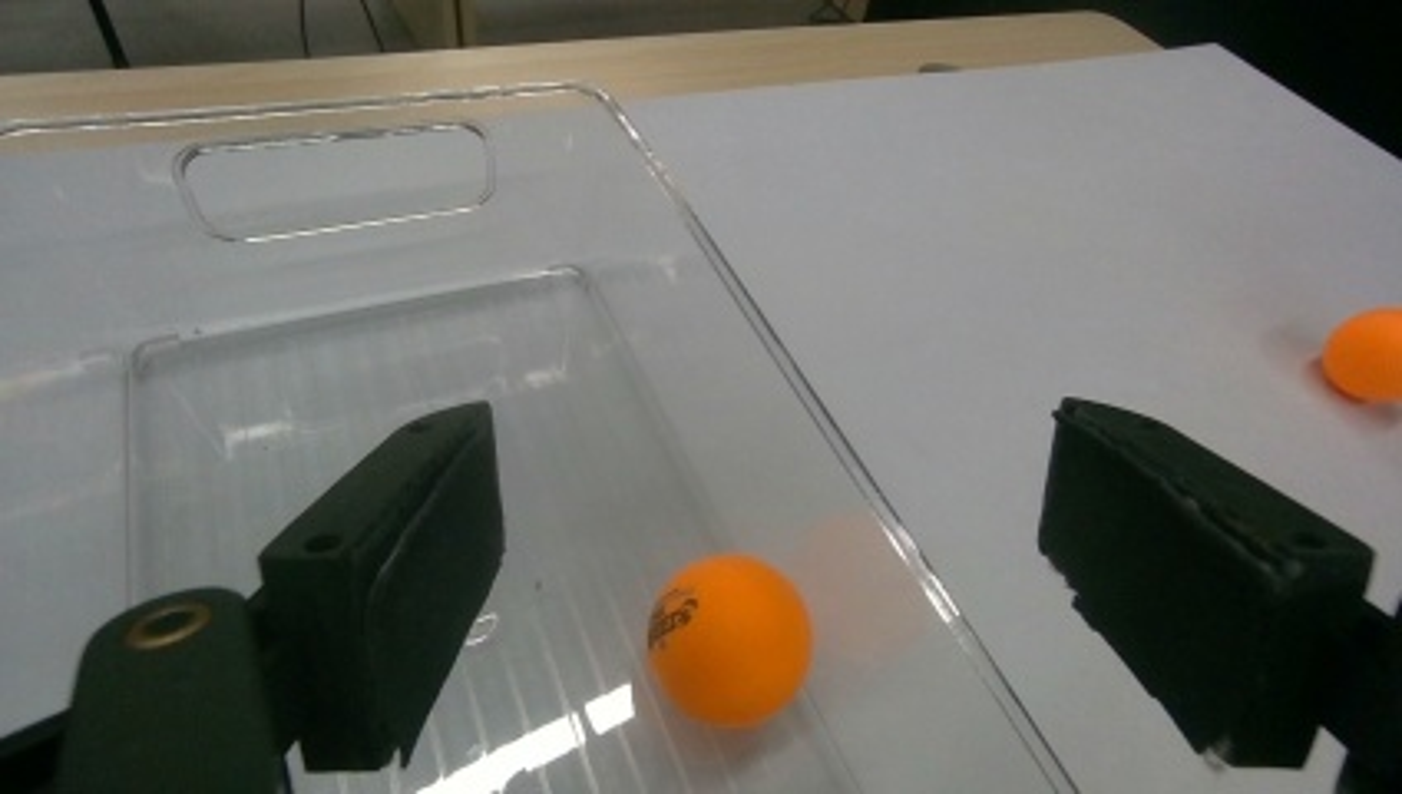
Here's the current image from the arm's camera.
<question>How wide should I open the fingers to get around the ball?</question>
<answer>3.9 centimetres</answer>
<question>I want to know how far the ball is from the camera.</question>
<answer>16.4 centimetres</answer>
